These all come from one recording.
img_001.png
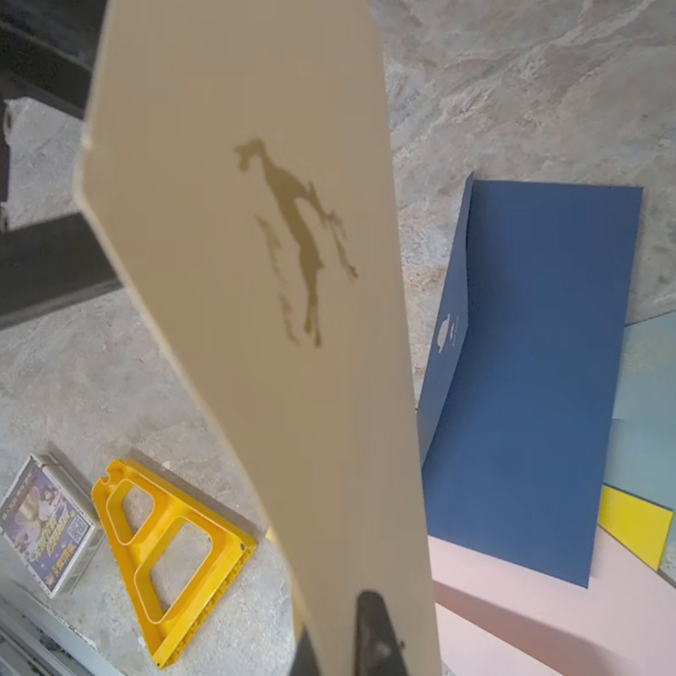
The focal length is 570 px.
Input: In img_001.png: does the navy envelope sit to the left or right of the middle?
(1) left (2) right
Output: (2) right
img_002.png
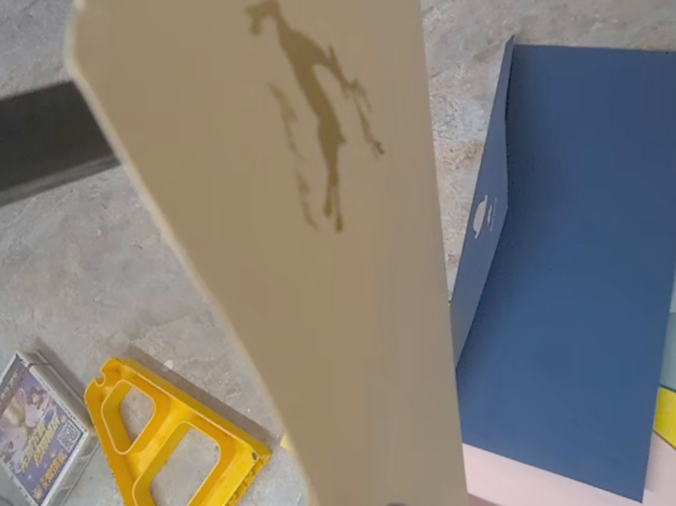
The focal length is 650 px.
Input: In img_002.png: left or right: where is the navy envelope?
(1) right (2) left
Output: (1) right
